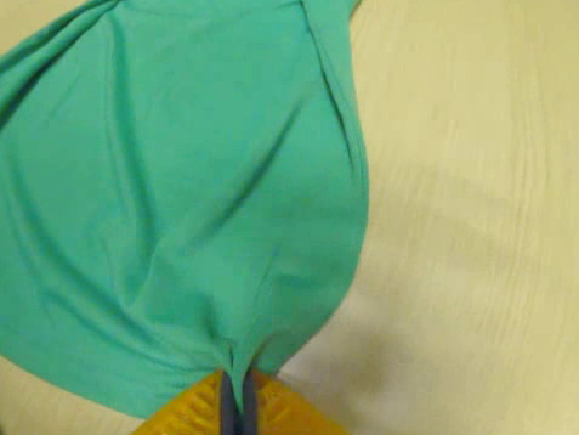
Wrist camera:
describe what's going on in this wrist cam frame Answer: A piece of green fabric fills the left and middle of the view, bunched to a point at the bottom where the gripper appears to be pinching it. Orange-yellow gripper parts show at the bottom edge. The rest of the frame is a bare, light wood-look surface.
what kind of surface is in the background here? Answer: A pale, light wood-look surface with faint grain lines.
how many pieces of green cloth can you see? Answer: Just one
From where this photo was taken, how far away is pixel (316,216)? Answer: 175 mm
